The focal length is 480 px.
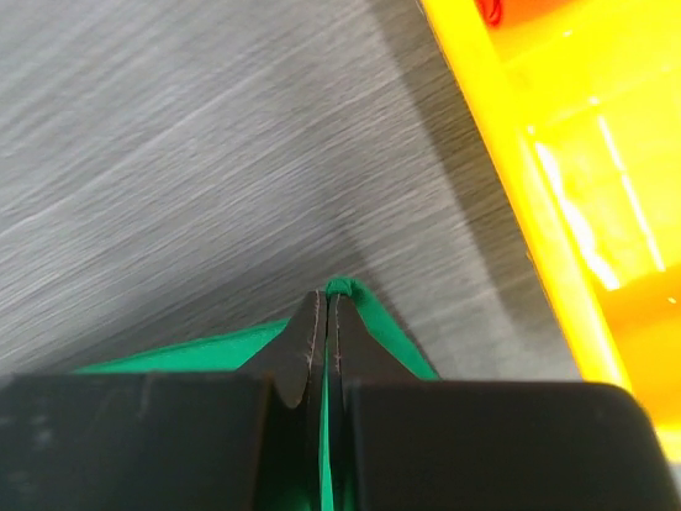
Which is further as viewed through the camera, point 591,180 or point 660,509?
point 591,180

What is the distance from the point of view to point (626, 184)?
187mm

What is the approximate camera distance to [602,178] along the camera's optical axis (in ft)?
0.617

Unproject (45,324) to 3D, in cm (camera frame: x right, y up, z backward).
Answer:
(-15.4, -3.6, -24.9)

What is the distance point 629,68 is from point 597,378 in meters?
0.117

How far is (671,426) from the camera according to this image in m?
0.144

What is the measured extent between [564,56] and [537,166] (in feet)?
0.248

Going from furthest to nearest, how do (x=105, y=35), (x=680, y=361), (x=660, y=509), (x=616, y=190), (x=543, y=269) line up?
(x=105, y=35), (x=616, y=190), (x=680, y=361), (x=543, y=269), (x=660, y=509)

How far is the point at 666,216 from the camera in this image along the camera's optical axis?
18.7cm

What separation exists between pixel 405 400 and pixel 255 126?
19.0cm

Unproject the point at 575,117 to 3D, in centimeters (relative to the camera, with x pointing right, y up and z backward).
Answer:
(9.1, 5.3, -18.5)

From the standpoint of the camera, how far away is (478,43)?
12.9 cm

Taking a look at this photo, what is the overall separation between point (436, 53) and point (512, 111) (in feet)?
0.235

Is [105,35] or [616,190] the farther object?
[105,35]

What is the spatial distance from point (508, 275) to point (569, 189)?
42mm

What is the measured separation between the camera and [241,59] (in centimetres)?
20.3

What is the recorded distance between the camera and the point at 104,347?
246 mm

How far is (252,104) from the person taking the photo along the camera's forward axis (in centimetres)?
20.6

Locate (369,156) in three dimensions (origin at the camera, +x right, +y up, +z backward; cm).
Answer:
(1.2, 4.2, -20.3)

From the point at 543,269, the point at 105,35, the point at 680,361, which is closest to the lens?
the point at 543,269

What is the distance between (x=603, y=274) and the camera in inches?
7.69

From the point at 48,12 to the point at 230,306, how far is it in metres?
0.156
